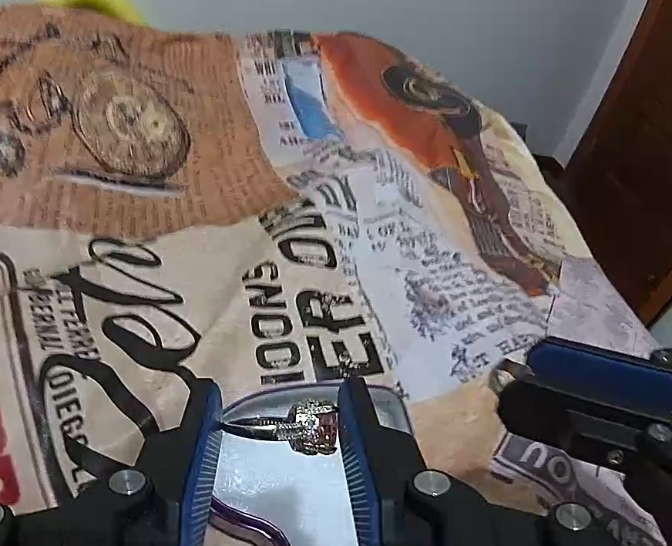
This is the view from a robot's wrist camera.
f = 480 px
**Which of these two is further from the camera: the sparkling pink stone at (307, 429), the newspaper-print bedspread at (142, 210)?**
Probably the newspaper-print bedspread.

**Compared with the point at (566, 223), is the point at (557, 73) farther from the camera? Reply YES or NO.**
YES

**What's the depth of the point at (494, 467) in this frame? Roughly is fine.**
The camera is 213 mm from the point at (494, 467).

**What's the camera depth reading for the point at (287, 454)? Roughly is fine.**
Maybe 196 mm.

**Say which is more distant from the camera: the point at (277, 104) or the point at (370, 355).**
The point at (277, 104) is further away.

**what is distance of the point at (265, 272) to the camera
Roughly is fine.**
278 mm from the camera.

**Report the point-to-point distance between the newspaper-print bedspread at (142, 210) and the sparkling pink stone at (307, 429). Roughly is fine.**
My estimate is 273 mm.

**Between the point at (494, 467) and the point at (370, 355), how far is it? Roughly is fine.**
Straight line: 94 mm.

